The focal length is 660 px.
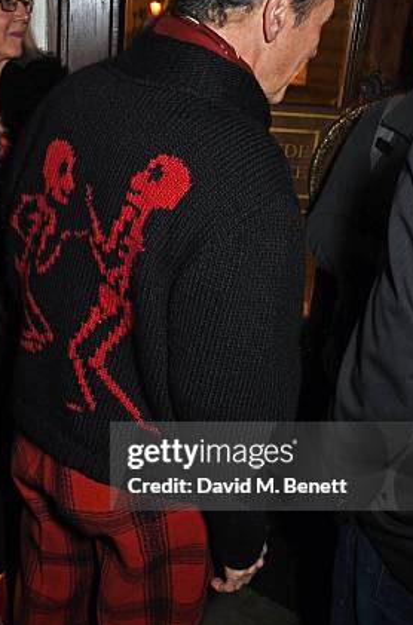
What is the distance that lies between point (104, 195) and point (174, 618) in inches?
33.0

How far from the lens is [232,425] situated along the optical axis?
1048 mm

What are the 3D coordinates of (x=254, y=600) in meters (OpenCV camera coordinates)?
(0.16, 0.94, 2.15)

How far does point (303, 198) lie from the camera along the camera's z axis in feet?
8.28

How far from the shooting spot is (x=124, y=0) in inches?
85.2

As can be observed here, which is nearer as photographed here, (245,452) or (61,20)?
(245,452)

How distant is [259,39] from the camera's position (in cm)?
111

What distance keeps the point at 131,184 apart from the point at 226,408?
374mm

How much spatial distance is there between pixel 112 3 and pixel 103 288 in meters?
1.49

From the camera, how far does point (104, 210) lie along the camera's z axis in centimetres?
100

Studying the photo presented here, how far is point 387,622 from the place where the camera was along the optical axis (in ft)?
3.93

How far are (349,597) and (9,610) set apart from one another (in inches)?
42.6

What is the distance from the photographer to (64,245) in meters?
1.08

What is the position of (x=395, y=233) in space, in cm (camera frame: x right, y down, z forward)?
(26, -11, 93)

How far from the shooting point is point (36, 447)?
129 centimetres

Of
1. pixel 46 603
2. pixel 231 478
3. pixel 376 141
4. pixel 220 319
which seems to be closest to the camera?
pixel 220 319

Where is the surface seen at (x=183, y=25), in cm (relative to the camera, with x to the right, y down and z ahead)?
(-4, -45, 104)

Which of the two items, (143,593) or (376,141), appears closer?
(143,593)

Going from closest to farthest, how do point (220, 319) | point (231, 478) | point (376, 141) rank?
1. point (220, 319)
2. point (231, 478)
3. point (376, 141)

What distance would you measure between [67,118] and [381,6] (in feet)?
5.59

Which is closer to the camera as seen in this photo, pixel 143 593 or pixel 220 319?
pixel 220 319

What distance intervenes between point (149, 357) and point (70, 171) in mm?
324

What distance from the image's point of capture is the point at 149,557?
1.22m
